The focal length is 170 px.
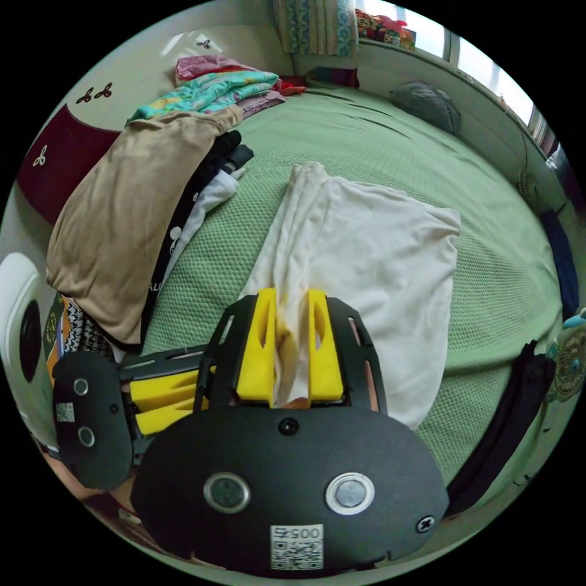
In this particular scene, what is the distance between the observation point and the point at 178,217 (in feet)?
0.557

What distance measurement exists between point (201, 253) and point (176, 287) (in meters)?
0.060

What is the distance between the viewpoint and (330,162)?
0.252 metres

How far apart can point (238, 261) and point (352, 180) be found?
0.221m

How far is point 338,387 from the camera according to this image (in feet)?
0.202

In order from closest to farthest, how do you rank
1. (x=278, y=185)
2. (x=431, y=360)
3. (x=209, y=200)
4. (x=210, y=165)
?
1. (x=431, y=360)
2. (x=210, y=165)
3. (x=209, y=200)
4. (x=278, y=185)

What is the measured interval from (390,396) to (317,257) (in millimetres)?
169

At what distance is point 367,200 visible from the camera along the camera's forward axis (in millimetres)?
194

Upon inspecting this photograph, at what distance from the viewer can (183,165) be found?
0.137 metres

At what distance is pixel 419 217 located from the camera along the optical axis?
0.594 feet

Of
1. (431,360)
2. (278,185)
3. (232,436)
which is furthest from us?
(278,185)

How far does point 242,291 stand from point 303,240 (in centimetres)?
8.9

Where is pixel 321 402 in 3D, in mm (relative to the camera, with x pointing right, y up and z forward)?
(10, -42, 59)

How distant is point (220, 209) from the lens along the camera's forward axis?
0.750 feet

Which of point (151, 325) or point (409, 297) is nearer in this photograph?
point (409, 297)

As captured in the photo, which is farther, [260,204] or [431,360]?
[260,204]

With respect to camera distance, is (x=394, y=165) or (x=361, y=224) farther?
(x=394, y=165)

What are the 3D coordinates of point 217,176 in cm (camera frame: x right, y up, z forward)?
(-11.9, 18.3, 20.6)

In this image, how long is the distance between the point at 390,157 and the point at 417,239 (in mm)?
247

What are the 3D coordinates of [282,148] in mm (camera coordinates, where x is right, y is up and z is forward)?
(-28, 310, 279)

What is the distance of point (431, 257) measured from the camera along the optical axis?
169 millimetres

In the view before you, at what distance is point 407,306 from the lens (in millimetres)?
162
